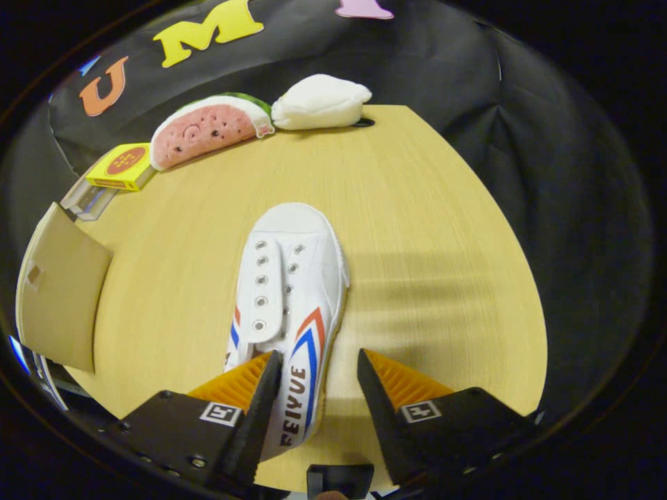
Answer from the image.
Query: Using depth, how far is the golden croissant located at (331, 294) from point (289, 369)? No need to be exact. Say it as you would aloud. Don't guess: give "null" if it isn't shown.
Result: null
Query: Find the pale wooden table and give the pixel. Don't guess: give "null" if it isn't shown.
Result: (428, 229)
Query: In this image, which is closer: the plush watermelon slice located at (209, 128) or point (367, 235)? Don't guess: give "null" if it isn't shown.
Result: point (367, 235)
